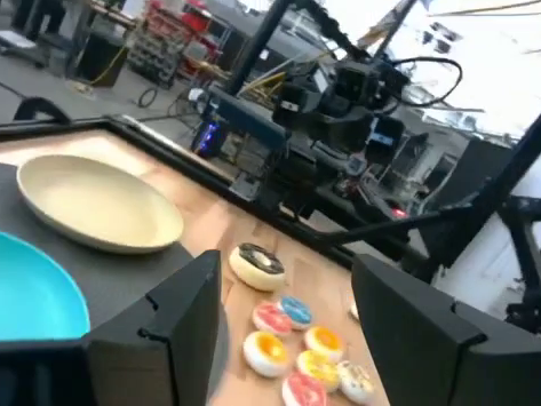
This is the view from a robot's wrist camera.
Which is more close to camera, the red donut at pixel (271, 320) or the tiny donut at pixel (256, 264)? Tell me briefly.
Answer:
The red donut is closer.
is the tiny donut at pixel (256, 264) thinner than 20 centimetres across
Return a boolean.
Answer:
true
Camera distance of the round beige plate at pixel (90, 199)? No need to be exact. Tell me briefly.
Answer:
Looks like 46 centimetres.
